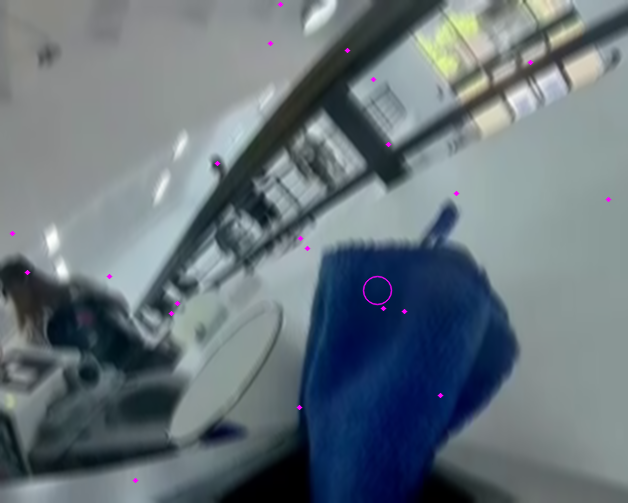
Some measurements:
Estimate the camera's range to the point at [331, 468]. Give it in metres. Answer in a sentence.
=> Its depth is about 0.07 metres.
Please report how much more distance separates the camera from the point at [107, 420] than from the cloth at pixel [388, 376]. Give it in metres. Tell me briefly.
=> By about 0.10 metres.
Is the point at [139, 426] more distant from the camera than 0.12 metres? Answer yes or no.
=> yes
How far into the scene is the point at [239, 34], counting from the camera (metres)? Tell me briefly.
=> Approximately 4.51 metres.
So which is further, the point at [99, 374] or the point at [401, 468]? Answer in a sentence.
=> My answer is the point at [99, 374].
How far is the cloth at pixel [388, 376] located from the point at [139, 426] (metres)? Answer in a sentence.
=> The distance is about 0.18 metres.
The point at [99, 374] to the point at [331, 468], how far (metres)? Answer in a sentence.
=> It comes to 0.23 metres.
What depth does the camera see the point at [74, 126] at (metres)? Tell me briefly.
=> 3.07 metres from the camera.
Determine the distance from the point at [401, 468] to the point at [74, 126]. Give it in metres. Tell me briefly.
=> Somewhere around 4.35 metres.
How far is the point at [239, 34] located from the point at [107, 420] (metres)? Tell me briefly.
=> Around 5.71 metres.
